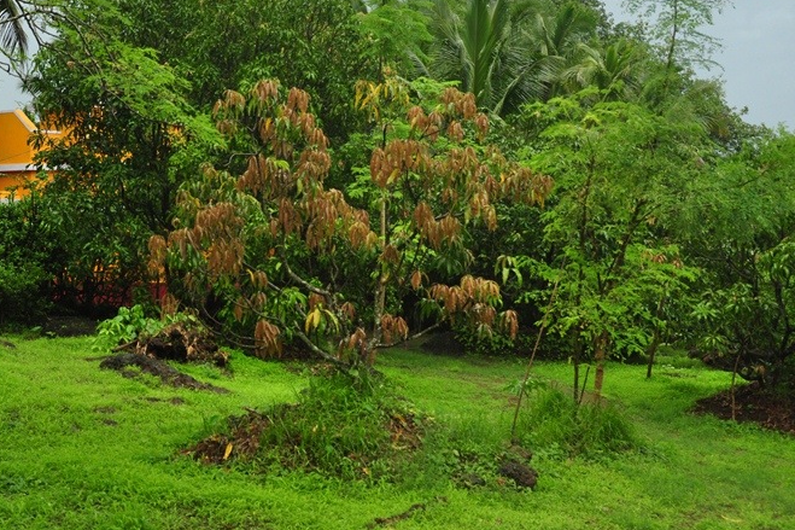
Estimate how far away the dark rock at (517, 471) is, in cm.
620.7
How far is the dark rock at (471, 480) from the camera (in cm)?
612.5
